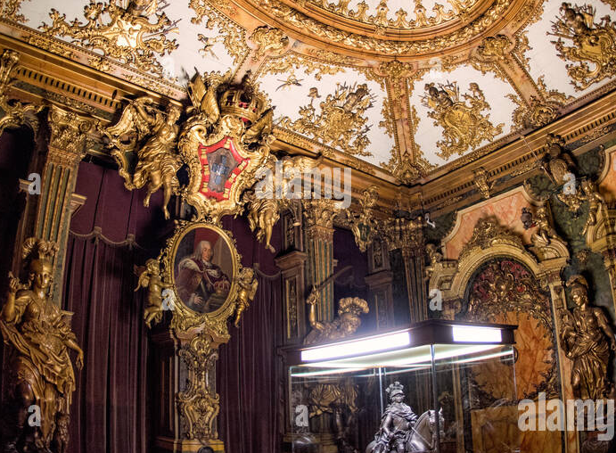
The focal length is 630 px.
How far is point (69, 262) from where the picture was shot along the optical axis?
28.1ft

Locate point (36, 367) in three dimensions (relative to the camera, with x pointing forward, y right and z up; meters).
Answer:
(7.19, -3.08, -1.61)

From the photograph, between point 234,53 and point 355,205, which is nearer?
point 234,53

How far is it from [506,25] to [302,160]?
3.88 meters

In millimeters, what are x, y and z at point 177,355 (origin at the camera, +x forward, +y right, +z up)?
(8730, -1792, -1776)

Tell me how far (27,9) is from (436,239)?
8.02 m

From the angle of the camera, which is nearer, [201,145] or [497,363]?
[497,363]

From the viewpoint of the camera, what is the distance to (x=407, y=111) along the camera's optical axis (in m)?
11.1

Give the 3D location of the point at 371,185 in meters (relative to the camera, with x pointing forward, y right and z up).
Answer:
(12.08, 1.21, 0.79)

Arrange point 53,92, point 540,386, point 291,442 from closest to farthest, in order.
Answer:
1. point 291,442
2. point 53,92
3. point 540,386

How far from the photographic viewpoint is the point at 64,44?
333 inches

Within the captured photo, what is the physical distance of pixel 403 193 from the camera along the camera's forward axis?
40.8ft

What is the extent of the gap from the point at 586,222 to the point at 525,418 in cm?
329

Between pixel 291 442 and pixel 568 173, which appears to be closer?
pixel 291 442

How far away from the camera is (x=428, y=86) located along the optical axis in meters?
10.7

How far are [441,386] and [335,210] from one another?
6.38 meters

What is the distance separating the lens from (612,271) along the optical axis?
953 centimetres

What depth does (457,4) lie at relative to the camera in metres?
8.95

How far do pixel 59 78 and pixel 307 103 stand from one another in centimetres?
394

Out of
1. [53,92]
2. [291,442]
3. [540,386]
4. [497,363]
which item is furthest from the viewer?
[540,386]

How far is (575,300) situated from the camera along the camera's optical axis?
32.2 ft

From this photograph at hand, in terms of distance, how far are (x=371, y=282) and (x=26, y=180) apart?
653cm

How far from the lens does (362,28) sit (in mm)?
9388
